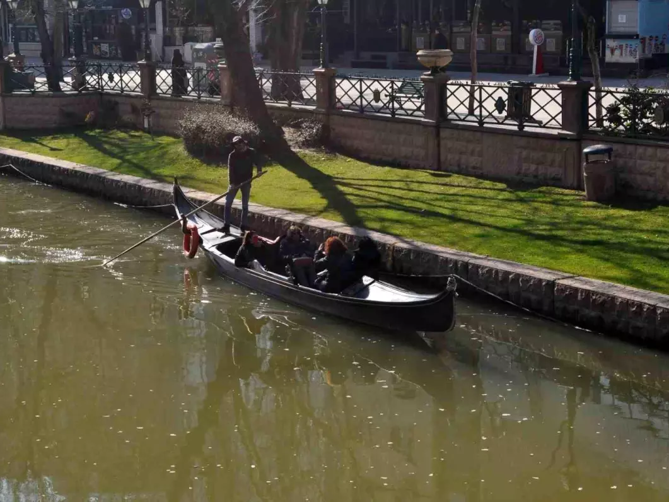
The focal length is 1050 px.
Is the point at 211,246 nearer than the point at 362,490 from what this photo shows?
No

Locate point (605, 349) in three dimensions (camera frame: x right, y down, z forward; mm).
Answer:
(3221, 1168, 12600)

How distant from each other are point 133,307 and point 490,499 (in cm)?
738

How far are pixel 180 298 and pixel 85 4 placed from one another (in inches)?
1587

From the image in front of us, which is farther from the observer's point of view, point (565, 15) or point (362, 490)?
point (565, 15)

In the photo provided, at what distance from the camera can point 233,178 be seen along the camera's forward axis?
18.0 metres

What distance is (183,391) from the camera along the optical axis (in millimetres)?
11873

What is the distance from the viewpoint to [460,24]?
38046 millimetres

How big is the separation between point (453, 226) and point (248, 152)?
3.91 m

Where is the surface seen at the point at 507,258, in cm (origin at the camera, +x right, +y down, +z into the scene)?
(237, 10, 1446)

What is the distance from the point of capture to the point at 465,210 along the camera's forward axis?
57.5 feet

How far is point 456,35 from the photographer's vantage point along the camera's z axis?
126 feet

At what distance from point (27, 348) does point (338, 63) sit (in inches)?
1234

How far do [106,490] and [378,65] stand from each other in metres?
33.2

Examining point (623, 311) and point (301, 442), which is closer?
point (301, 442)

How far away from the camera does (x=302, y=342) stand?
13565 mm

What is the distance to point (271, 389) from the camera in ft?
39.4

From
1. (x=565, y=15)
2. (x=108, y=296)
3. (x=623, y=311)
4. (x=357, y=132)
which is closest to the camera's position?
(x=623, y=311)

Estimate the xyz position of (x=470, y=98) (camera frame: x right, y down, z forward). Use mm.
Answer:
(2609, -2930, 20231)

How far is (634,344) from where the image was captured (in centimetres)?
1257

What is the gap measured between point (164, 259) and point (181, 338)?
413cm

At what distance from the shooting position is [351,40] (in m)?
43.8

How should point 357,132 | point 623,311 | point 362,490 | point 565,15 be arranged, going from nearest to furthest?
point 362,490, point 623,311, point 357,132, point 565,15
